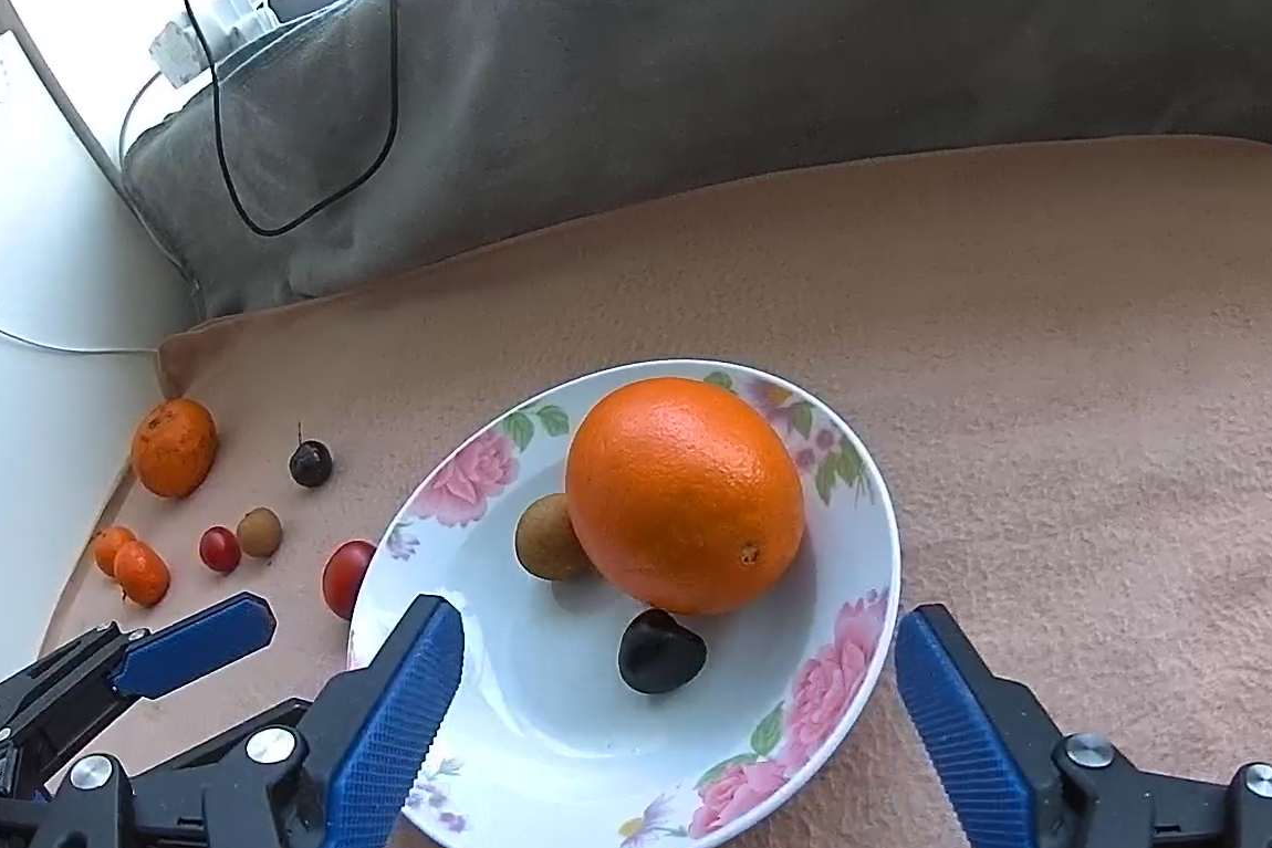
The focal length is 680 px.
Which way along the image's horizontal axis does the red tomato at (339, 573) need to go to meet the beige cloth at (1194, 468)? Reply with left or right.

right

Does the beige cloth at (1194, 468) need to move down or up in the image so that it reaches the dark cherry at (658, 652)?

down

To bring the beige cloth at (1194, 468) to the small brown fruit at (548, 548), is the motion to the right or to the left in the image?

left

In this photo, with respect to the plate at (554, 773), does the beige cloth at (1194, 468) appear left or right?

right

